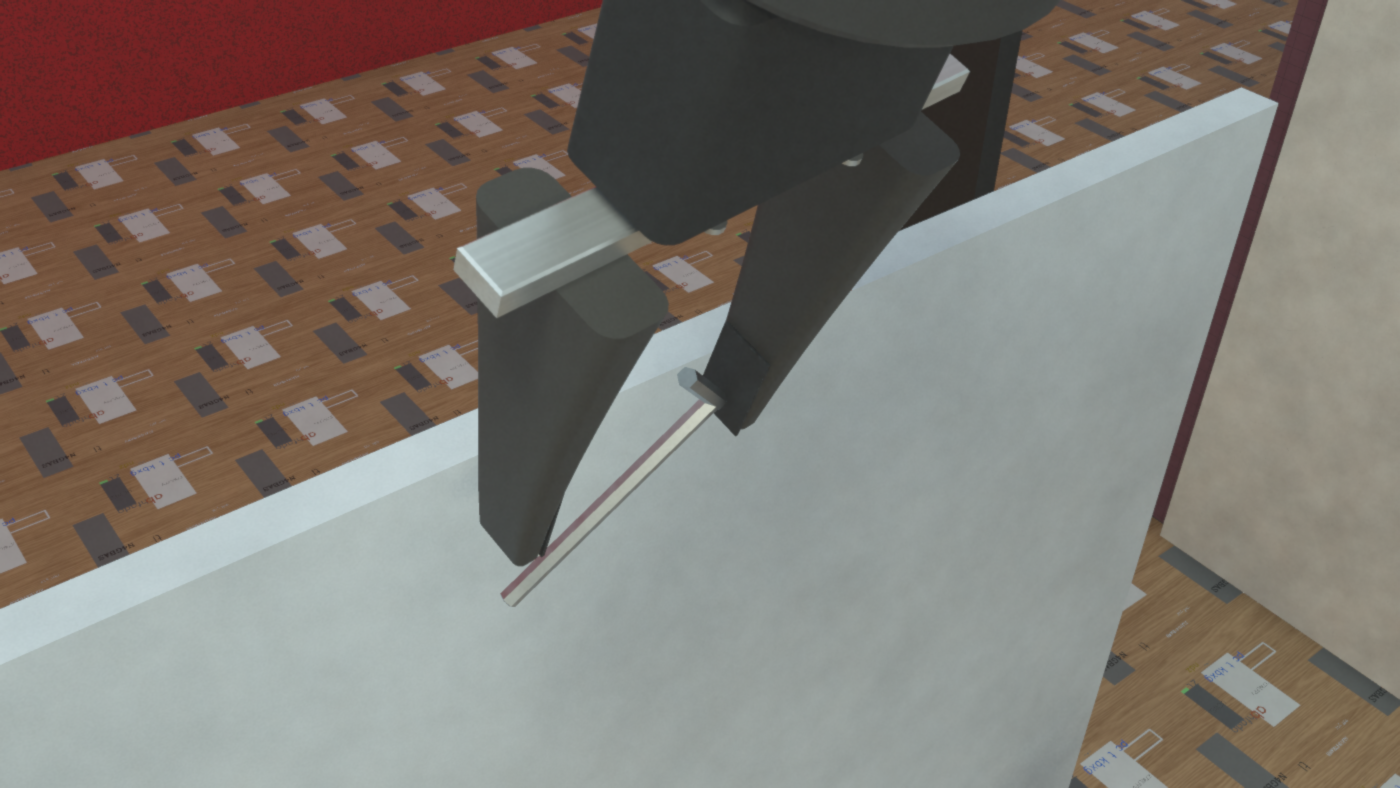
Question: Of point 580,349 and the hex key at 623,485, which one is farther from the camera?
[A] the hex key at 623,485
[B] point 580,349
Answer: [A] the hex key at 623,485

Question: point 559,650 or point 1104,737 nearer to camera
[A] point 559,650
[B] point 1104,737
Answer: [A] point 559,650

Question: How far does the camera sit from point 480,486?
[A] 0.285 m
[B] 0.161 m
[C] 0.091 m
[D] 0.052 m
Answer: [A] 0.285 m

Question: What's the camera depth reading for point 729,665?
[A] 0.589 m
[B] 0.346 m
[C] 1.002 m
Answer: [A] 0.589 m

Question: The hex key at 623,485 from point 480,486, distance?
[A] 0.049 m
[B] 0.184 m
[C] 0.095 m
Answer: [A] 0.049 m

